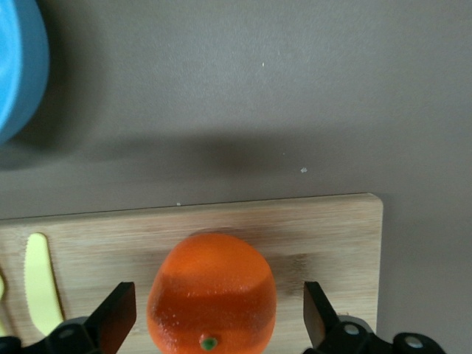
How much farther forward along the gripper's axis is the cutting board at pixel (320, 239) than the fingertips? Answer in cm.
2.8 cm
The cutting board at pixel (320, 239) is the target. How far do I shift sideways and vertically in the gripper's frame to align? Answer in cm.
right: 6.5 cm and up: 2.0 cm
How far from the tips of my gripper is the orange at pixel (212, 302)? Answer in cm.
2.4 cm
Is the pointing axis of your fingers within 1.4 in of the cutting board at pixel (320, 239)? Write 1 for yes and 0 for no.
0
